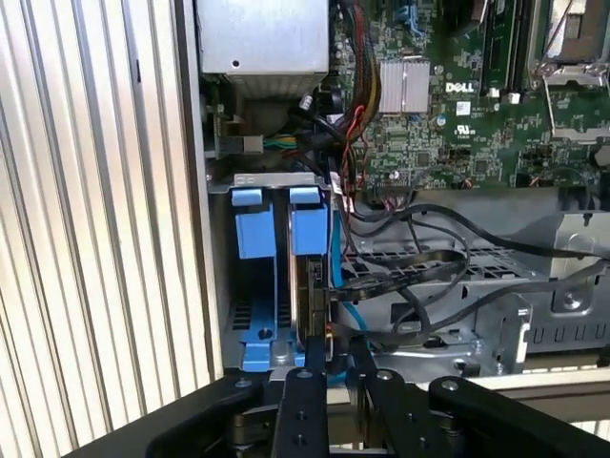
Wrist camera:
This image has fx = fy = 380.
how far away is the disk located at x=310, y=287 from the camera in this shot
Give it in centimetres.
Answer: 23.2
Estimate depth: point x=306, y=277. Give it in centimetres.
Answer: 23.0
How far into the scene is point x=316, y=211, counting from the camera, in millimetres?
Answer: 215
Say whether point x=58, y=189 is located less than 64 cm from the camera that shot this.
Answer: Yes
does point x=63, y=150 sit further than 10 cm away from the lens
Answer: Yes
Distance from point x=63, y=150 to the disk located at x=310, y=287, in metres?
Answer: 0.261
